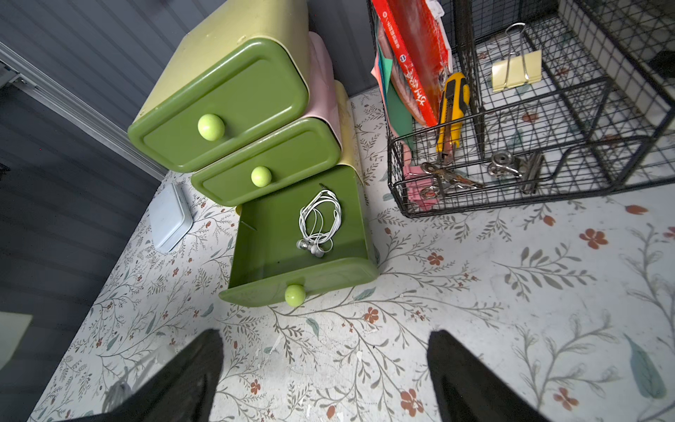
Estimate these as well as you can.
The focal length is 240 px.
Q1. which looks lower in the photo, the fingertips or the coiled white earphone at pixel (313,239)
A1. The fingertips.

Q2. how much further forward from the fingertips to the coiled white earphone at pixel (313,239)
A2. ~8.6 in.

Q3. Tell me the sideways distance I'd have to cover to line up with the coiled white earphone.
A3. Left: 0.9 in.

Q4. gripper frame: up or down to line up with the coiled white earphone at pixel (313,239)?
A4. Down.

